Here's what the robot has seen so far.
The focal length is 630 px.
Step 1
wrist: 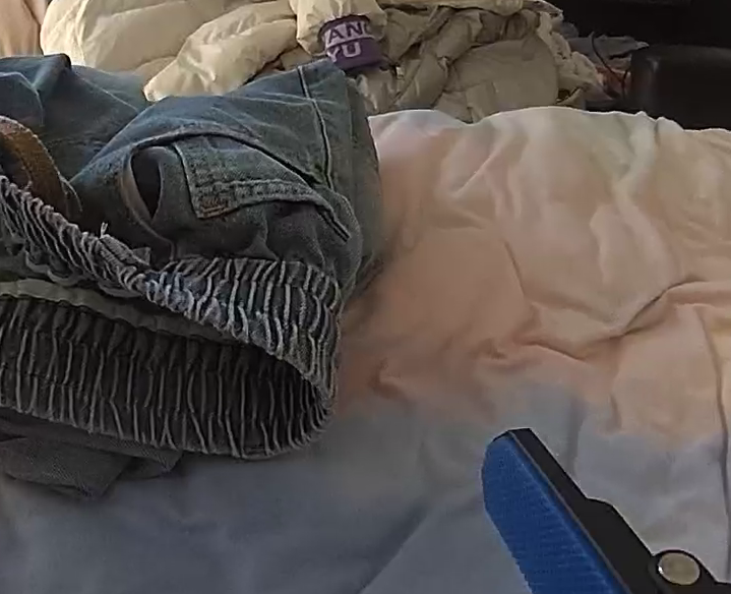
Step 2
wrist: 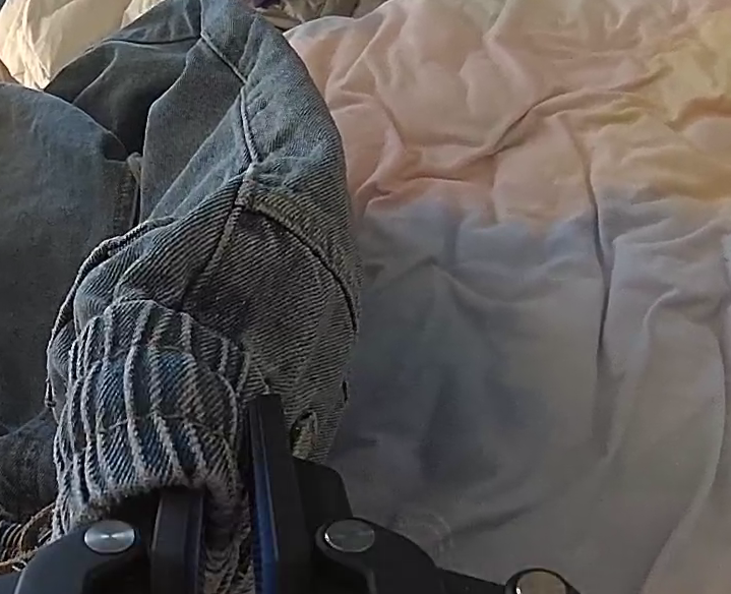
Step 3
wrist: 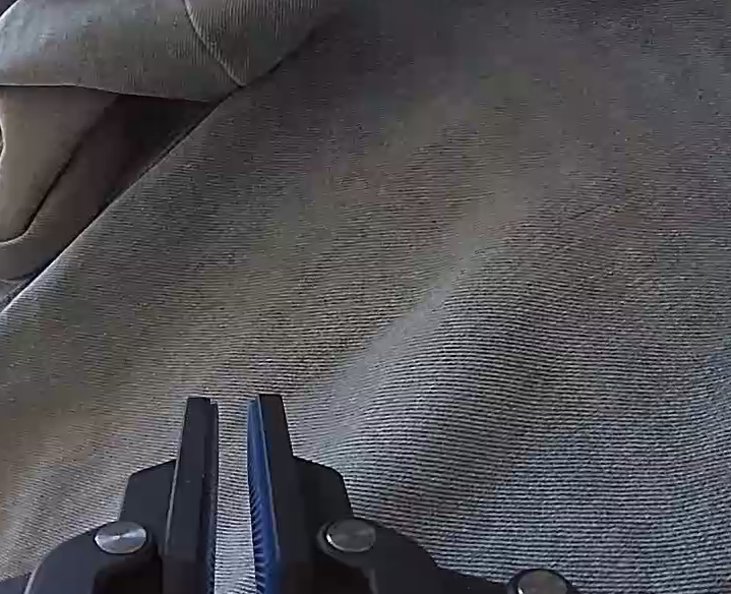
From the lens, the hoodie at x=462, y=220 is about 17 cm away.
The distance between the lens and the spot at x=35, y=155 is 20 cm.
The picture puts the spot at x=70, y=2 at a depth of 20 cm.
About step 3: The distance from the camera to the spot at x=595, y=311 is 14 cm.
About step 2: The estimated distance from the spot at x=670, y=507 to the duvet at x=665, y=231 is 16 cm.
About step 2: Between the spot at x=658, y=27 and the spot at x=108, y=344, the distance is 50 cm.
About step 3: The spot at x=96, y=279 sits 19 cm from the camera.
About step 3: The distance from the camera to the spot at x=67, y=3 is 20 cm.
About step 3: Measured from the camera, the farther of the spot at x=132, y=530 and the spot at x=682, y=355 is the spot at x=682, y=355.
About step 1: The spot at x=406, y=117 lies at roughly 47 cm from the camera.
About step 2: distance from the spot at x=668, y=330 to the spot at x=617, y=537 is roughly 11 cm
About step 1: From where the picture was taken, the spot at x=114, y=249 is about 18 cm away.
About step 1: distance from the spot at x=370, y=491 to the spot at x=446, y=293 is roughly 13 cm
